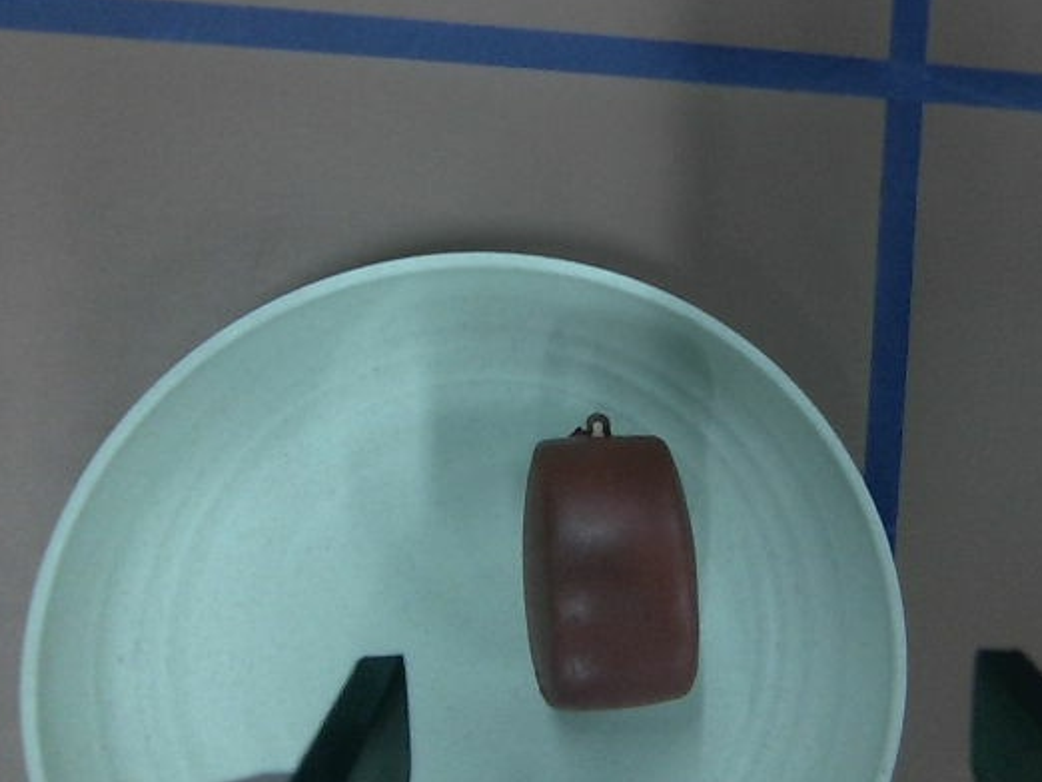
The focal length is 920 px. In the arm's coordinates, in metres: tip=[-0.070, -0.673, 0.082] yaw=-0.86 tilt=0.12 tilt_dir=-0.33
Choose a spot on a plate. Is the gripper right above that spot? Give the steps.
Plate: at (302, 507)
Where the gripper would land: (653, 606)
Gap right in the picture: about -0.081 m
Gap up in the picture: about 0.015 m
Picture right, in the arm's axes = (cos(yaw), sin(yaw)) = (cos(-0.86), sin(-0.86)) = (0.652, -0.758)
Picture up, in the arm's axes = (-sin(yaw), cos(yaw)) = (0.758, 0.652)
Move = gap right * picture right + gap up * picture up = -0.081 * (0.652, -0.758) + 0.015 * (0.758, 0.652) = (-0.041, 0.071) m
New position = tip + move = (-0.070, -0.673) + (-0.041, 0.071) = (-0.111, -0.602) m
Length of the move = sqrt((-0.041)^2 + 0.071^2) = 0.082 m
Lined up (within 0.02 m)? 0.082 >= 0.02, so no
